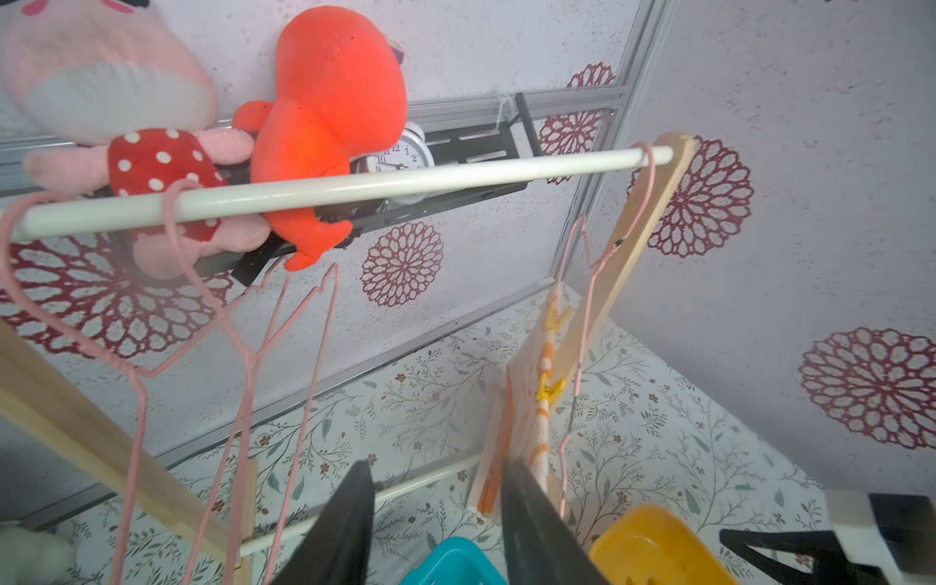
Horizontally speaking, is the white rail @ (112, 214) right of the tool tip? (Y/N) N
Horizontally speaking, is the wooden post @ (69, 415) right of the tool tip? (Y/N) N
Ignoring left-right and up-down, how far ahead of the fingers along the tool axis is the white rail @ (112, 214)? Still 7.7 cm.
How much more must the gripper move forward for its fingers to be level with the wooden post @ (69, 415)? About 7.8 cm, forward only.
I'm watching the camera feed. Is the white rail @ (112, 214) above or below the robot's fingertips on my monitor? The white rail @ (112, 214) appears above the robot's fingertips in the picture.
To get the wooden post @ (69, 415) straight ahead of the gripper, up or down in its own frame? You'd move down.
